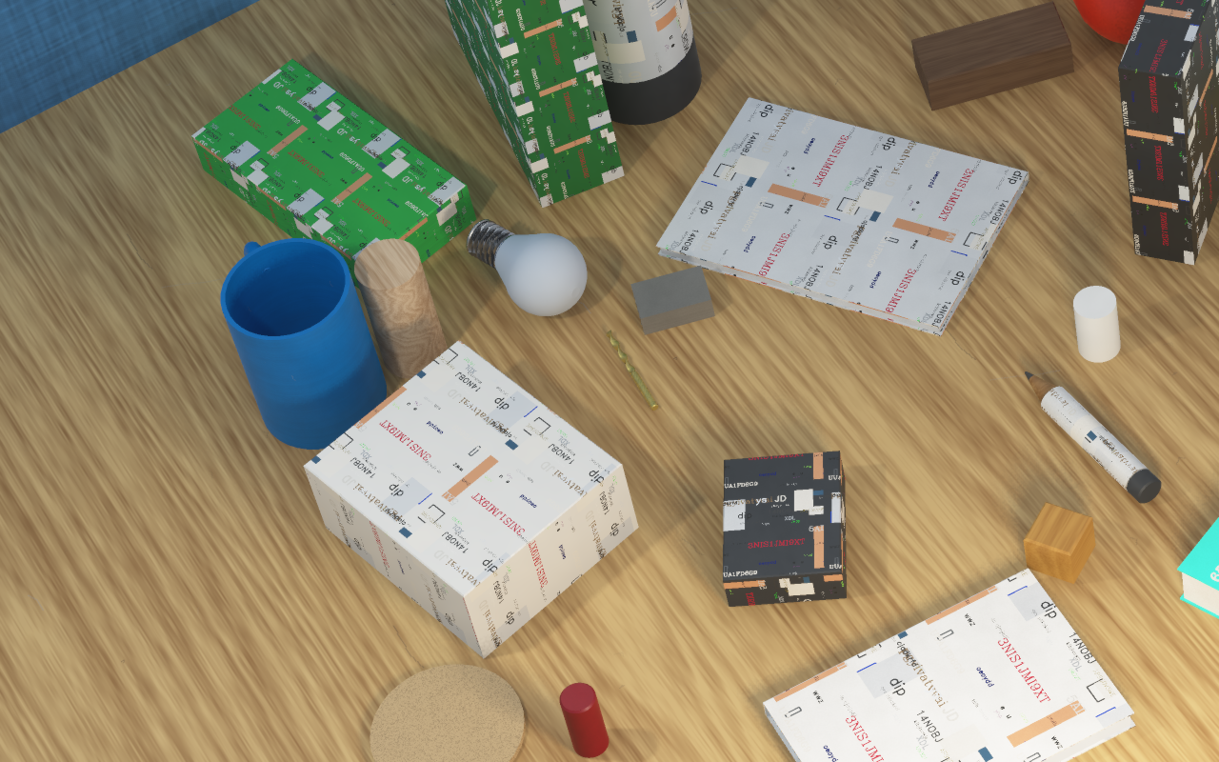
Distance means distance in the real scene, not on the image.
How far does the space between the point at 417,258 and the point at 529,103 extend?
5.15 inches

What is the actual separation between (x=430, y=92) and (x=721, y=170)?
221mm

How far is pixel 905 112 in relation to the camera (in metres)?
2.510

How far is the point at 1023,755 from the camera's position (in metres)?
2.174

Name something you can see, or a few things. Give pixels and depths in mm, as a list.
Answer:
- cylinder (1096, 324): 2328 mm

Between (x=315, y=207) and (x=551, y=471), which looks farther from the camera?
(x=315, y=207)

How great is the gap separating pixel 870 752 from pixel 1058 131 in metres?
0.485

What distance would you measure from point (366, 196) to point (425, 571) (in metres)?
0.322

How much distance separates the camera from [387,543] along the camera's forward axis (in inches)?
90.31

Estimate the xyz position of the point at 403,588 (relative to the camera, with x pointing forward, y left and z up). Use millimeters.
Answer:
(2327, 123, -123)

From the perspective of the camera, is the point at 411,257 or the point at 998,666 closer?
the point at 998,666

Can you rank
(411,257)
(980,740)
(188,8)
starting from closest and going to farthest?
(980,740) → (411,257) → (188,8)

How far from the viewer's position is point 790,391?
7.812ft

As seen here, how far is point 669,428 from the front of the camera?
237.9 cm

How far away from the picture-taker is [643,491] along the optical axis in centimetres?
235.1

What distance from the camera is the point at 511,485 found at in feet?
7.510

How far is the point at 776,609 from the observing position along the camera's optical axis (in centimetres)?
228.1

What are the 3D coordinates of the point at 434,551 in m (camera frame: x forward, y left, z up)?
(2.268, 0.101, -0.099)
